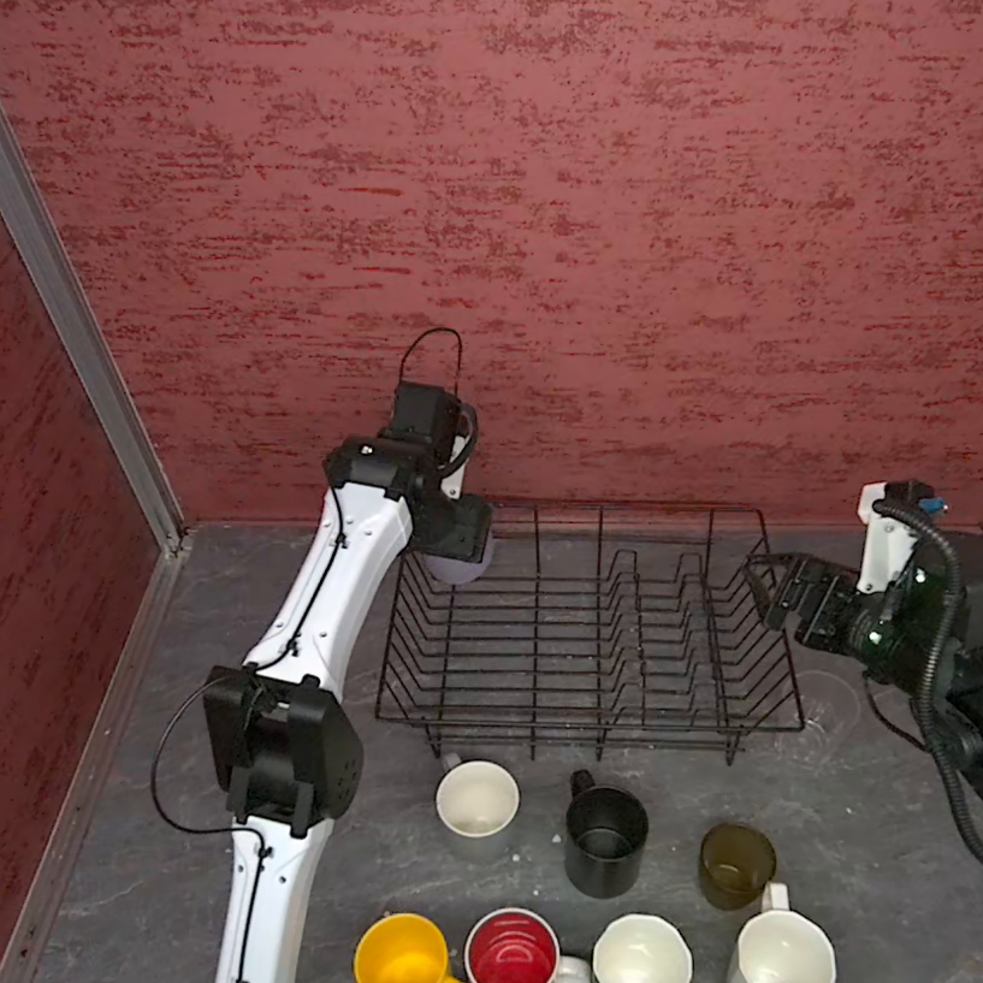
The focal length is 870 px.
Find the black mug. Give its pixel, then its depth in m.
(605, 828), 0.913 m
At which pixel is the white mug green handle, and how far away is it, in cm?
(644, 963), 82.5 cm
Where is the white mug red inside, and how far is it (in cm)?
(515, 959), 85.6 cm
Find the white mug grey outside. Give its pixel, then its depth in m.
(473, 797), 0.909 m
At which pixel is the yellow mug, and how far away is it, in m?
(402, 961), 0.840 m
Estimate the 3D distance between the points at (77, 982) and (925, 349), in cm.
115.4
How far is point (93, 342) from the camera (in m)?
1.023
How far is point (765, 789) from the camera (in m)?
0.989
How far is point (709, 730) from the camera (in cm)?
100.5
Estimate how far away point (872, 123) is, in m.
0.850
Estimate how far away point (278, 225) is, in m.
0.933
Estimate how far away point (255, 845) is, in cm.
64.4
